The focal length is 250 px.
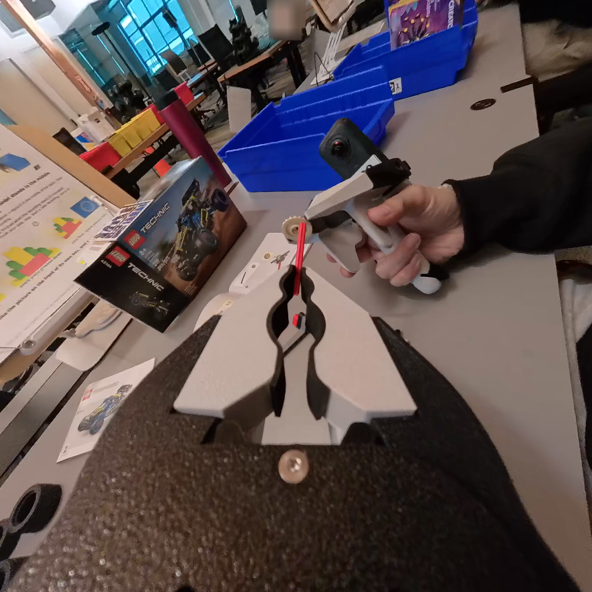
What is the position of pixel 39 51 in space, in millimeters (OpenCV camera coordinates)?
(-4630, -4407, 4474)

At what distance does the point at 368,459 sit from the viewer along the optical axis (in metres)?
0.05

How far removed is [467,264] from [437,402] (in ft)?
0.82

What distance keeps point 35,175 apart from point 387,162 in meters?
0.50

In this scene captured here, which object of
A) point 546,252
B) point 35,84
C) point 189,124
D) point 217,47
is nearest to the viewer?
point 546,252

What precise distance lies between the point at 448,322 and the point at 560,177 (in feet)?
0.49

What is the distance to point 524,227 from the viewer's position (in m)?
0.23

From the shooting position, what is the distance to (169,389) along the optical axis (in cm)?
6.9

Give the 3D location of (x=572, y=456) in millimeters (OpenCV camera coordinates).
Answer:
(175, 102, 157)

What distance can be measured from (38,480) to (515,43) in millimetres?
1192

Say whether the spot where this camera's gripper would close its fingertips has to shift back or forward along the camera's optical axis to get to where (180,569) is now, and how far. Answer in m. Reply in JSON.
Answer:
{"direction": "back", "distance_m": 0.114}

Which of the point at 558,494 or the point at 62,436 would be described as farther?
the point at 62,436

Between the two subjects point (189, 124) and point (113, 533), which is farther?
point (189, 124)

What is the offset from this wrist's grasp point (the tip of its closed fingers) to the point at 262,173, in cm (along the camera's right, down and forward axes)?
(-6.7, -23.5, 35.2)

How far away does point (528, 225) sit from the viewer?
0.23 metres

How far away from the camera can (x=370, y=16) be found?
10.318ft

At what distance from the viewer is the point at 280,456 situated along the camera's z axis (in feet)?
0.17

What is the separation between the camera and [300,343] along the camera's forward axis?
0.943 feet

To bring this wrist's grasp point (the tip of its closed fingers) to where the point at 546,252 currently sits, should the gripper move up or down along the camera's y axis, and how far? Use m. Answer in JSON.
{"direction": "up", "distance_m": 0.027}

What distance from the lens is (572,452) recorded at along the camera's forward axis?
0.16m

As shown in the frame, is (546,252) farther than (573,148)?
Yes

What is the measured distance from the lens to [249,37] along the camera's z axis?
258.3 centimetres

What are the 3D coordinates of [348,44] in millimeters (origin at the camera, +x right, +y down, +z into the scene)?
(256, -1224, 1209)

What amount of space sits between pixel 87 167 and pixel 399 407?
0.56 m

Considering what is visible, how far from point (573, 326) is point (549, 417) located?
0.11 metres

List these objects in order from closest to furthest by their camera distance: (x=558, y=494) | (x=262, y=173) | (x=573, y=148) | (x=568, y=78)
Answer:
(x=558, y=494)
(x=573, y=148)
(x=262, y=173)
(x=568, y=78)

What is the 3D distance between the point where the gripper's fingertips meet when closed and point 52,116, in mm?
7349
